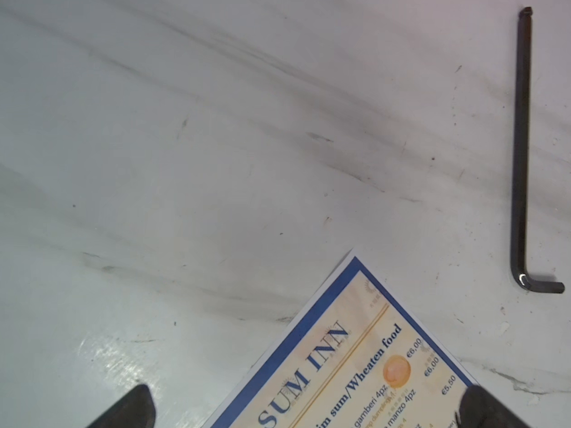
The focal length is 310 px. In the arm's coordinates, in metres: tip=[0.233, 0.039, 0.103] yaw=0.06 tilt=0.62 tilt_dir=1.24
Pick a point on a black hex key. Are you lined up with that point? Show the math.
Black hex key: pixel (521, 149)
Going straight down, the gripper lands at: (274, 336)
Error right in the image ~ 0.178 m
Error up in the image ~ 0.116 m
Image right, in the arm's axes = (cos(yaw), sin(yaw)) = (cos(0.06), sin(0.06)) = (0.998, 0.060)
Image up, in the arm's axes = (-sin(yaw), cos(yaw)) = (-0.060, 0.998)
Move = error right * image right + error up * image up = 0.178 * (0.998, 0.060) + 0.116 * (-0.060, 0.998) = (0.171, 0.126) m
Target = tip + move = (0.233, 0.039) + (0.171, 0.126) = (0.404, 0.165) m
Distance to move = sqrt(0.171**2 + 0.126**2) = 0.212 m
Lined up (within 0.02 m)? 0.212 >= 0.02, so no
